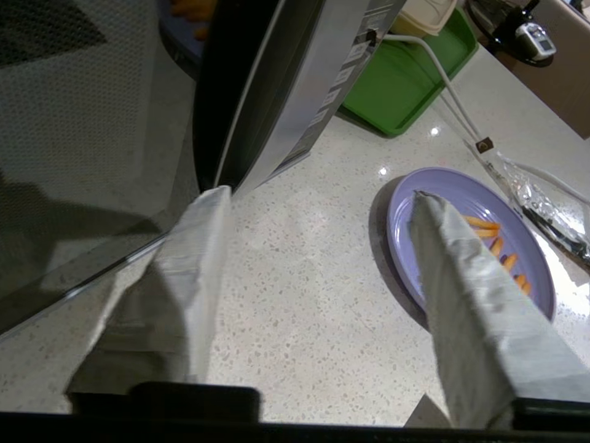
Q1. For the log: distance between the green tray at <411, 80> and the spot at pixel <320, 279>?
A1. Approximately 14.0 in

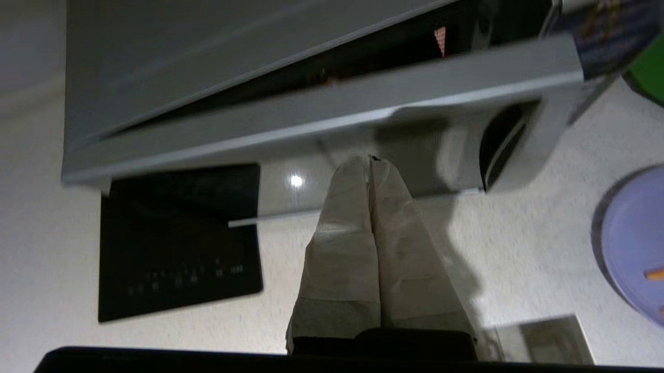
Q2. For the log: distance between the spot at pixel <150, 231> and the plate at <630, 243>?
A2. Approximately 27.1 in

